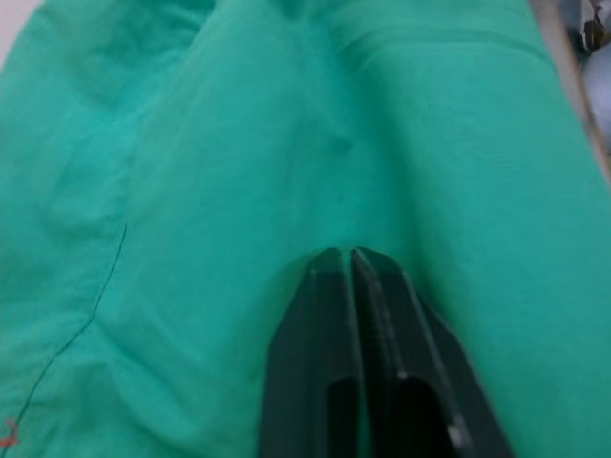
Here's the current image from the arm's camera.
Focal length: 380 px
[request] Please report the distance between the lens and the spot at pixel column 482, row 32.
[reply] roughly 10.6 cm
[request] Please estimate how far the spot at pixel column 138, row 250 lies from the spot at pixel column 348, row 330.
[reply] roughly 6.2 cm
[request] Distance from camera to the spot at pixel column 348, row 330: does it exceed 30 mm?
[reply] yes
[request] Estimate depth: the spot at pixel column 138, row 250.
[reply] roughly 9.7 cm
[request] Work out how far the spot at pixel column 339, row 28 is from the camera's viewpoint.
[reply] roughly 11.1 cm
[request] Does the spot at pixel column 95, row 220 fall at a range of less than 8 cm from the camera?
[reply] no
